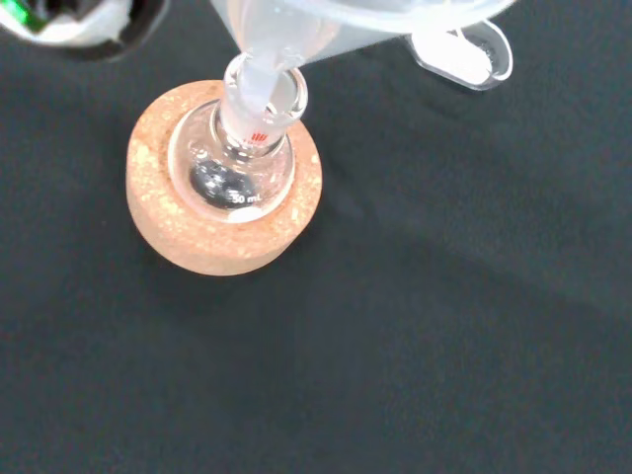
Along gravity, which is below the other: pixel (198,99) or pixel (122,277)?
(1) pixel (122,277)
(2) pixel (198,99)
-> (1)
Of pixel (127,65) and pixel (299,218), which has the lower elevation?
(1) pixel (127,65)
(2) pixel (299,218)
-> (1)
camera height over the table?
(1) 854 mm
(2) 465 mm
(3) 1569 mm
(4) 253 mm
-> (4)
